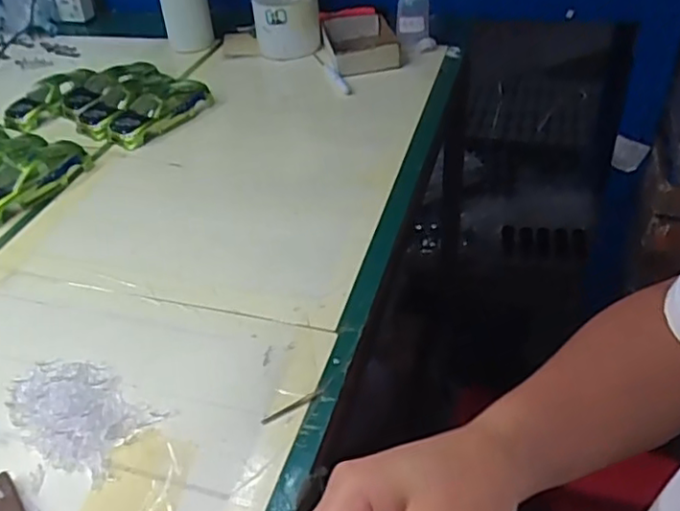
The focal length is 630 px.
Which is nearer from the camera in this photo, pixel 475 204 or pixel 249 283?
pixel 249 283

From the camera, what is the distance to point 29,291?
0.494m

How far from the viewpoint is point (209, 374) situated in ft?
1.380

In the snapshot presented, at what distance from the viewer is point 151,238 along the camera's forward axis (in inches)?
21.32

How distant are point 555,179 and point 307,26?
73.7 centimetres

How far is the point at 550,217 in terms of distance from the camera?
4.070 feet

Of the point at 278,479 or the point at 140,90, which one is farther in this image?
the point at 140,90

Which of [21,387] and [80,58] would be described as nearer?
[21,387]

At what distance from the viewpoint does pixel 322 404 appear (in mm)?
398

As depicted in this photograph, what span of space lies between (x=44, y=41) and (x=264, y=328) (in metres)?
0.728

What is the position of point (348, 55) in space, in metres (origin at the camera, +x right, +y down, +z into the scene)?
(0.010, -0.243, 0.761)

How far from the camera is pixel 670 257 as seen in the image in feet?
2.776

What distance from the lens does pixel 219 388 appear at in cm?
41.1

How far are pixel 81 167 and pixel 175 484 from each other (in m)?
0.374

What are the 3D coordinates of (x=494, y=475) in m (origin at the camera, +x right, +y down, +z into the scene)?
(0.062, 0.089, 0.261)

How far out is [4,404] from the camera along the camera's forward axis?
1.336 feet

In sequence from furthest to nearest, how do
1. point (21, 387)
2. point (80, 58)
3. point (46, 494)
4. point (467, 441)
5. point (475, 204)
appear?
point (475, 204), point (80, 58), point (21, 387), point (46, 494), point (467, 441)

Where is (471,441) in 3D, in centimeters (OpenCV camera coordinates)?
(5.4, 7.7, 26.8)

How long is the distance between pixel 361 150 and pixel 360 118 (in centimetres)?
8.1

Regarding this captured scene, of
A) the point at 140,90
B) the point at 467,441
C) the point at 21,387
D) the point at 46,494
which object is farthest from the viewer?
the point at 140,90

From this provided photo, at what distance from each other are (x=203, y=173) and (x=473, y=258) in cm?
69.6

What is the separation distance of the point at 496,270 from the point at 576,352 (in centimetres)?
85.3

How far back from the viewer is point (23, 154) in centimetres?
60.7
